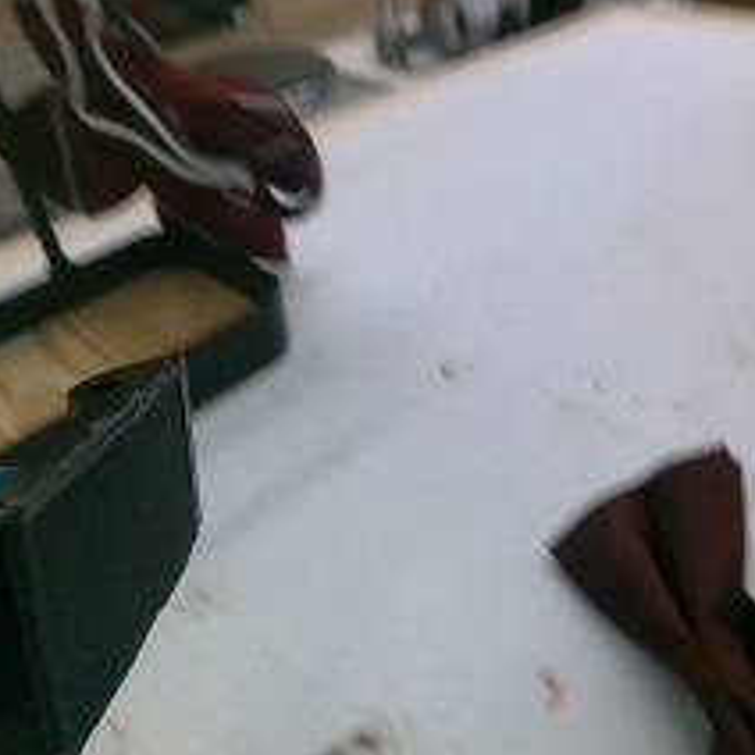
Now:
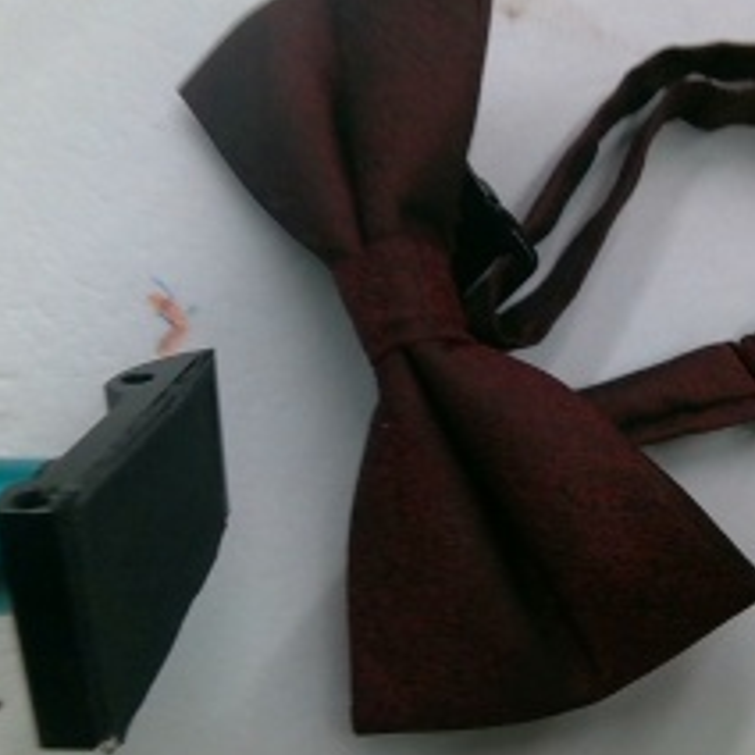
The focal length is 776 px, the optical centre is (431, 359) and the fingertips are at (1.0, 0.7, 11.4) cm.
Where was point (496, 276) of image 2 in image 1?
out of view
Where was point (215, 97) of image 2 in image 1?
[576, 551]
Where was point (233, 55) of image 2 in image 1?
[588, 527]
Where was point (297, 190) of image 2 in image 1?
[639, 604]
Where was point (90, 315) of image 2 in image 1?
[503, 685]
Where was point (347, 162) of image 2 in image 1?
[670, 583]
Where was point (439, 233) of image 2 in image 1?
[736, 630]
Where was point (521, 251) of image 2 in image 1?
out of view
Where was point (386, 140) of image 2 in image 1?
[694, 568]
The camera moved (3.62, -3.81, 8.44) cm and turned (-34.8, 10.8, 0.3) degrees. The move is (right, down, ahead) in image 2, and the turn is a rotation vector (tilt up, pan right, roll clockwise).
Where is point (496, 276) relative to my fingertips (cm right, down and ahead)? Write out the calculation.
In image 1: out of view, so can't triangulate
Estimated depth ≈ 11.6 cm
Right of the camera = (x − centre x) × depth ÷ focal length = (496 − 431) × 11.6 ÷ 776 = 1.0 cm
Down from the camera = (y − centre y) × depth ÷ focal length = (276 − 359) × 11.6 ÷ 776 = -1.2 cm
Offset = (right, down, depth) − fingertips = (1.0, -1.2, 11.6) − (1.0, 0.7, 11.4) = (0.0, -1.9, 0.2) cm
Between the fingers? no
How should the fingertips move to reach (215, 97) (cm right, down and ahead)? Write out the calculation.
In image 1: (576, 551)
Lens distortion: small
Corrected for the turn = (576, 551) rotated by (34.8, -10.8, -0.3) degrees = (426, 62)
Disparity in x = 426 − 215 = 211 px
Pixels from centre = 426 − 431 = -5 px
Depth = (focal length × move right − pixels from centre × move ahead) ÷ disparity = (776 × 3.62 − (-5) × 8.44) ÷ 211 = (2809.12 − (-42.2)) ÷ 211 = 2851.32 ÷ 211 = 13.5 cm
Right of the camera = (x − centre x) × depth ÷ focal length = (215 − 431) × 13.5 ÷ 776 = -3.8 cm
Down from the camera = (y − centre y) × depth ÷ focal length = (97 − 359) × 13.5 ÷ 776 = -4.6 cm
Offset = (right, down, depth) − fingertips = (-3.8, -4.6, 13.5) − (1.0, 0.7, 11.4) = (-4.8, -5.3, 2.1) cm
Between the fingers? no
